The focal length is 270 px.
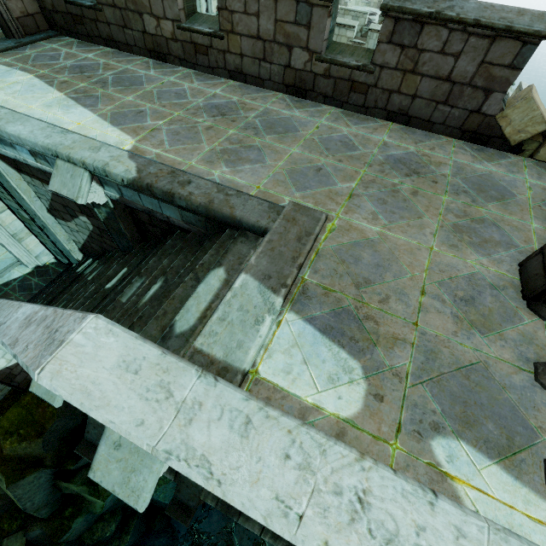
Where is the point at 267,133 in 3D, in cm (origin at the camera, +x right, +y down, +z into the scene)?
(-10, -253, 496)

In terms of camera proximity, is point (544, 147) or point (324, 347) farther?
point (544, 147)

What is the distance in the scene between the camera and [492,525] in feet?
3.34

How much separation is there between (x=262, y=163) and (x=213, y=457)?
4164 mm

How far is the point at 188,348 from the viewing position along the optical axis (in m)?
2.59

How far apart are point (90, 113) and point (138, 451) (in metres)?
5.64

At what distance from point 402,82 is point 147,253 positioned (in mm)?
5845

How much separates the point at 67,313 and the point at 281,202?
2899 mm

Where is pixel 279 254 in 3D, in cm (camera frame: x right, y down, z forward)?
(7, -21, 319)

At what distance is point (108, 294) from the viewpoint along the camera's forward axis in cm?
480

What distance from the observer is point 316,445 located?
44.4 inches

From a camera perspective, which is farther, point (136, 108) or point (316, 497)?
point (136, 108)

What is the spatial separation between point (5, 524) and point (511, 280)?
1825cm

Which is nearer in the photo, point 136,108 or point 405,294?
point 405,294

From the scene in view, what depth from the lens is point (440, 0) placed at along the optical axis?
430 cm

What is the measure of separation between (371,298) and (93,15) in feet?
29.8

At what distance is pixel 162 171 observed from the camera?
401cm

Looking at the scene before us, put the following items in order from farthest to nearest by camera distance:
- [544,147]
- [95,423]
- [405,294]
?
[95,423] → [544,147] → [405,294]

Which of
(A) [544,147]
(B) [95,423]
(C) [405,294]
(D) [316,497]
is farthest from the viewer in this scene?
(B) [95,423]

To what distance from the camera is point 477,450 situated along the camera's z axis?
2238mm

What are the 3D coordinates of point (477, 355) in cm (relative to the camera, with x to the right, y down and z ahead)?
(203, 82, 271)

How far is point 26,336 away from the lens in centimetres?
175

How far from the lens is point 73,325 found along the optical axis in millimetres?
1429
